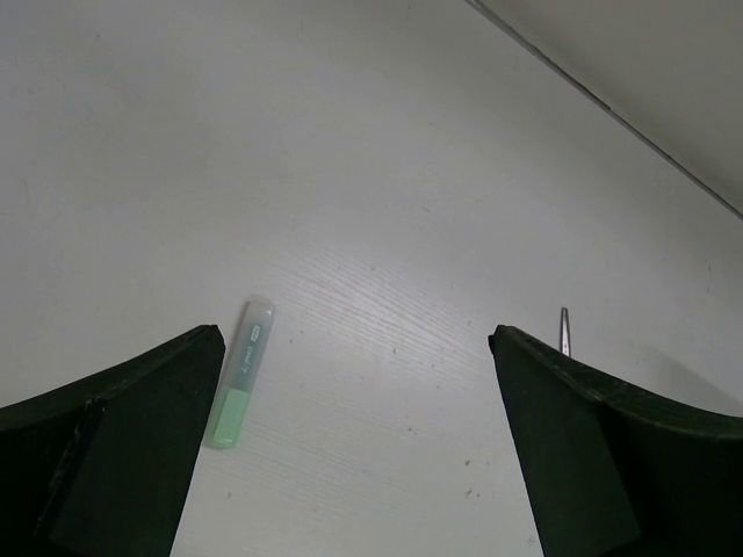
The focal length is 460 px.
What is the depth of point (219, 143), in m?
0.39
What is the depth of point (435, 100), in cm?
49.5
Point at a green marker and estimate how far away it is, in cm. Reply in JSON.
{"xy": [240, 370], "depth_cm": 35.8}
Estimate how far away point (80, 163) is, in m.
0.35
